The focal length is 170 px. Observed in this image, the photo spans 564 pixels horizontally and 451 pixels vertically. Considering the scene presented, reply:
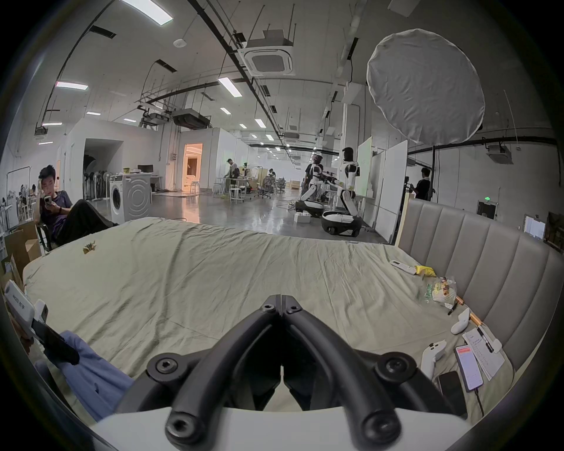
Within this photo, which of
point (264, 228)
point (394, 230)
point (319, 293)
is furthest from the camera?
point (264, 228)

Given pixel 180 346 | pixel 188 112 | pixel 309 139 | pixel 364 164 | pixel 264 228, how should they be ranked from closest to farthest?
1. pixel 180 346
2. pixel 264 228
3. pixel 364 164
4. pixel 188 112
5. pixel 309 139

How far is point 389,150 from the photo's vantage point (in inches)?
103.62

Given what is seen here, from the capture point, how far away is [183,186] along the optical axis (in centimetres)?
662.7

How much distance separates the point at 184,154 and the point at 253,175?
11.454ft

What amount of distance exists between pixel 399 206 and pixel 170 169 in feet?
26.99

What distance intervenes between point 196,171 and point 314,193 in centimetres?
566.9

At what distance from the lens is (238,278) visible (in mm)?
536

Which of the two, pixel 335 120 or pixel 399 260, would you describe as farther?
pixel 335 120

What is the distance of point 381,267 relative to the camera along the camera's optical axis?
2.234 feet

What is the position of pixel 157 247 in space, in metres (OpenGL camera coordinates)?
(-0.586, -0.102, -0.637)

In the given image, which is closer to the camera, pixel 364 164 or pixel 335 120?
pixel 364 164

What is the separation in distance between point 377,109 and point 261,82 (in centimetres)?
487.3

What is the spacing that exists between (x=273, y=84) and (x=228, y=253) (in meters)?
7.28

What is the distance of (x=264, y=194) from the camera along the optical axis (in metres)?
6.60

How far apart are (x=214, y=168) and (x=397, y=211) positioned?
22.337 feet

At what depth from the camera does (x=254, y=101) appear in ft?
18.34

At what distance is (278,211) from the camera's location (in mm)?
4491

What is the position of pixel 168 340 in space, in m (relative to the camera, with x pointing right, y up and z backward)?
(-0.245, -0.248, -0.247)

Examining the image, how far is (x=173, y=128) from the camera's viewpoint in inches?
221.06

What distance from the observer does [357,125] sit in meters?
4.97

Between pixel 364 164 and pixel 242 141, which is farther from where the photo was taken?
pixel 242 141

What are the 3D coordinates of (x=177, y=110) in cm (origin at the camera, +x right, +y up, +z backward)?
(-456.7, 502.3, -515.2)
